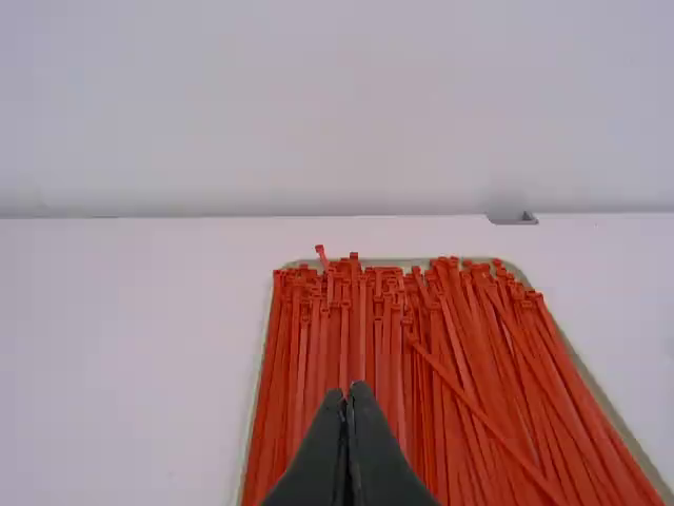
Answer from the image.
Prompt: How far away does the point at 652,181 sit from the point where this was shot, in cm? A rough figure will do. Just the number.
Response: 59

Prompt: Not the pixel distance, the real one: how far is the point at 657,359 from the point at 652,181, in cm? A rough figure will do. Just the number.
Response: 35

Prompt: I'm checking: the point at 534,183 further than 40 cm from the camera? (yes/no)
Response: yes

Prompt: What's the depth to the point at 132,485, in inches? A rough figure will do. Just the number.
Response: 10

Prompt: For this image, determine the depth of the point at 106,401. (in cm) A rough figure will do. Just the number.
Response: 31

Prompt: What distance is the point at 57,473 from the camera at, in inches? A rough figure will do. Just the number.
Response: 10

